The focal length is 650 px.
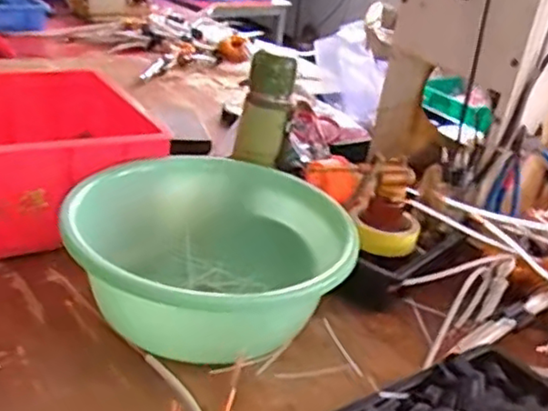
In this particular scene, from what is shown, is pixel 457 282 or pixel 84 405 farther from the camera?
pixel 457 282

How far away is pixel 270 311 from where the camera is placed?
599 mm

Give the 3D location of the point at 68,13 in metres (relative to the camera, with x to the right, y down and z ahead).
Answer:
(-0.516, -0.483, 1.644)

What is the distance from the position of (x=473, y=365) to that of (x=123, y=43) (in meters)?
1.168

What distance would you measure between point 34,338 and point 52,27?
3.611ft

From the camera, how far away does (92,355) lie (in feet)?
2.129

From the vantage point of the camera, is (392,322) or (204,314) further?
(392,322)

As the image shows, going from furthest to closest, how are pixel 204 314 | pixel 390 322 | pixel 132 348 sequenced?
pixel 390 322, pixel 132 348, pixel 204 314

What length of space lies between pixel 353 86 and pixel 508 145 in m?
0.408

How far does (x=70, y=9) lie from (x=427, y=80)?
101.1cm

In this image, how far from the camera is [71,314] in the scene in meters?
0.701

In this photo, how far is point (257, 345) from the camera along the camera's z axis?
667mm

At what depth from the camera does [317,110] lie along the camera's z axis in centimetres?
116.5

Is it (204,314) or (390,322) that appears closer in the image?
(204,314)

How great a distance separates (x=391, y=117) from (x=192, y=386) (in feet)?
1.976

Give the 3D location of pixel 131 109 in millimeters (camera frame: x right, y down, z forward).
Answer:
(-218, -146, 998)

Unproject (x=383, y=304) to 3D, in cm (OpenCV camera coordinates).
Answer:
(13.4, 12.1, 79.6)

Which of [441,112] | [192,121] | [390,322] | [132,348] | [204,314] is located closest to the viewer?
[204,314]

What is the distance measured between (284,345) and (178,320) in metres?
0.145

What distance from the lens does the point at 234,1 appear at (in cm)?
234.0

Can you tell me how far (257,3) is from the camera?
2.414 m

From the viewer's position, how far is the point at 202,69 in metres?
1.523

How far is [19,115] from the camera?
922mm
